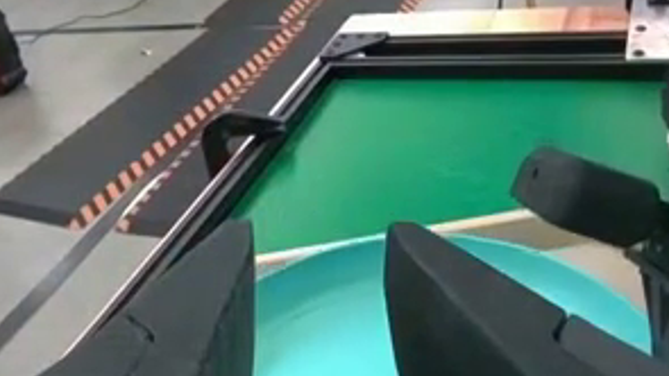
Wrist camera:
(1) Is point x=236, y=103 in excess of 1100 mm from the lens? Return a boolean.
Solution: True
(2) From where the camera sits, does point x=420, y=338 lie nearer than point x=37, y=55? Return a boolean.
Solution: True
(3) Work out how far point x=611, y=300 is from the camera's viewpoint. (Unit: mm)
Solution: 375
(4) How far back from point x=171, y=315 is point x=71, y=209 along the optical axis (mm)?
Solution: 2242
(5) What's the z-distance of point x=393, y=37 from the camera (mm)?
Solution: 807
